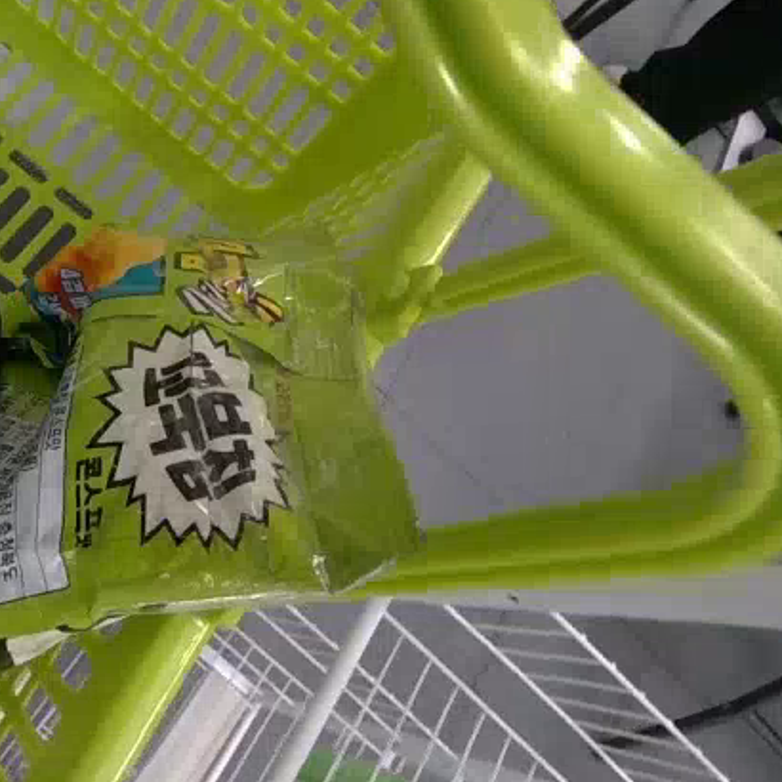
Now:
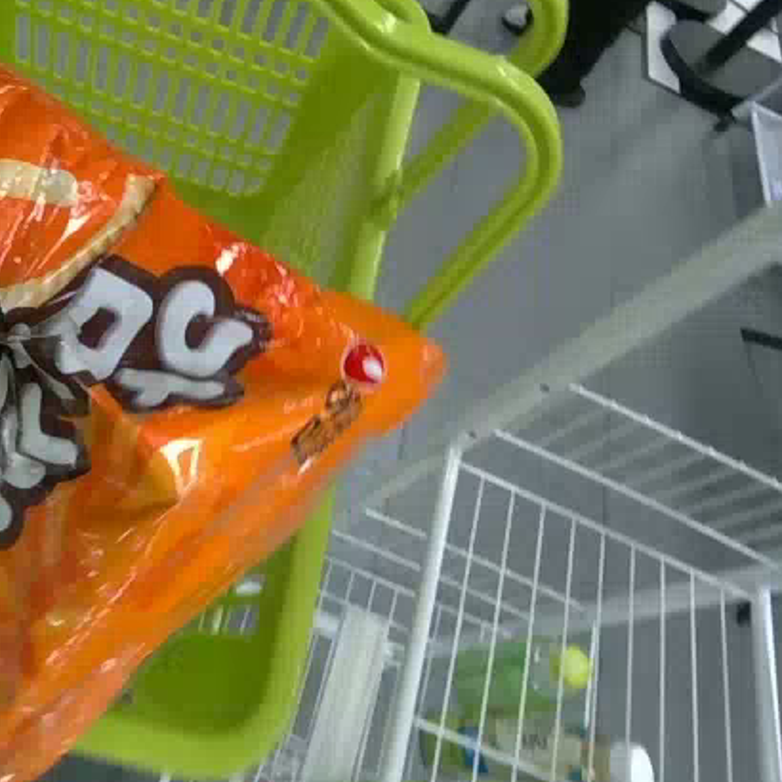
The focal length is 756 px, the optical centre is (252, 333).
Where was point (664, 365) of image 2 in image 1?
[620, 480]
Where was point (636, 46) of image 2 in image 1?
[715, 149]
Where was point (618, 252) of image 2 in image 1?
[620, 352]
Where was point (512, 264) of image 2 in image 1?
[513, 327]
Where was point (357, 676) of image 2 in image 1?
[197, 743]
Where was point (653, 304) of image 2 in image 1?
[693, 593]
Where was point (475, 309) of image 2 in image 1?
[460, 362]
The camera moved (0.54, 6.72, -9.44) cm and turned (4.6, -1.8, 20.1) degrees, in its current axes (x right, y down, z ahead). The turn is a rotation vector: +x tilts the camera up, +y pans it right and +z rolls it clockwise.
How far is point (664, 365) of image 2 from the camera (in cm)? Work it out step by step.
Match in image 1: (620, 480)
Lens distortion: small
With the camera's turn undone = (620, 480) rotated by (-4.6, 1.8, -20.1) degrees = (694, 401)
Parallax in y = 401 - 365 = 36 px
Pixels from centre = 401 - 333 = 68 px
Depth = (focal length · move down - pixels from centre · move ahead) / parallax = (756 · 6.72 - 68 · (-9.44)) / 36 = (5080.32 - (-641.92)) / 36 = 5722.24 / 36 = 159.0 cm
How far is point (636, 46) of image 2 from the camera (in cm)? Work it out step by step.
Match in image 1: (715, 149)
Lens distortion: small
With the camera's turn undone = (715, 149) rotated by (-4.6, 1.8, -20.1) degrees = (655, 58)
Parallax in x = 655 - 636 = 19 px
Pixels from centre = 655 - 252 = 403 px
Depth = (focal length · move right - pixels from centre · move ahead) / parallax = (756 · 0.54 - 403 · (-9.44)) / 19 = (408.24 - (-3804.32)) / 19 = 4212.56 / 19 = 221.7 cm
